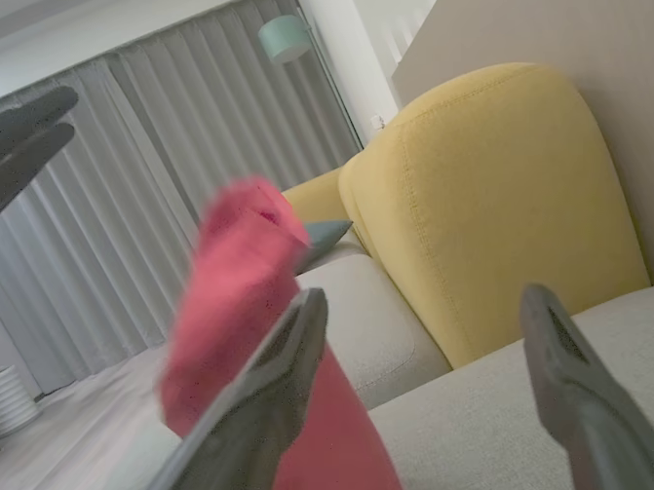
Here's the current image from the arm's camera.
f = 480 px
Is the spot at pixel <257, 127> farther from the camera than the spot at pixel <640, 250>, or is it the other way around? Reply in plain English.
Comparing the spot at pixel <257, 127> with the spot at pixel <640, 250>, the object at greater depth is the spot at pixel <257, 127>.
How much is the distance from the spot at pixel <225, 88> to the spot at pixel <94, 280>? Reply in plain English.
Taking depth into account, the spot at pixel <225, 88> and the spot at pixel <94, 280> are 1.77 m apart.
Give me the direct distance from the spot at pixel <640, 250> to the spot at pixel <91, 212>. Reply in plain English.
The estimated distance from the spot at pixel <91, 212> to the spot at pixel <640, 250> is 3.97 m.
